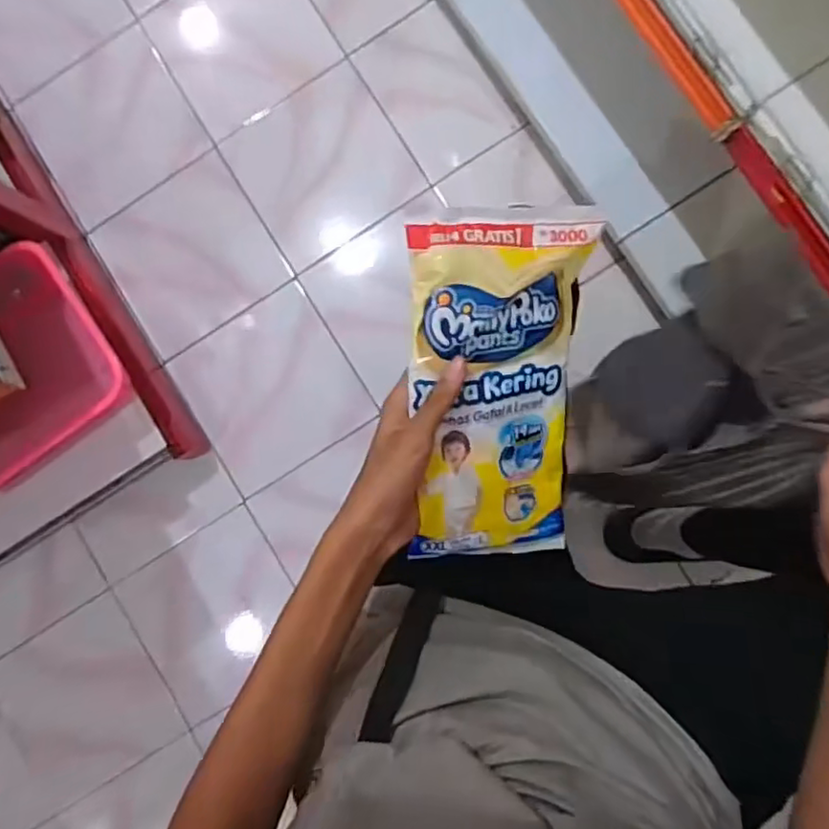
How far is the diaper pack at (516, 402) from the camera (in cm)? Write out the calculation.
Edge pixels: (505, 208), (510, 553)
True size ≈ 26.7 cm
Size in pixels = √((510 − 505)² + (553 − 208)²) = 345 px
Focal length ≈ 640 px
Distance = focal length × true size / size in pixels = 640 × 26.7 / 345 = 49.5 cm
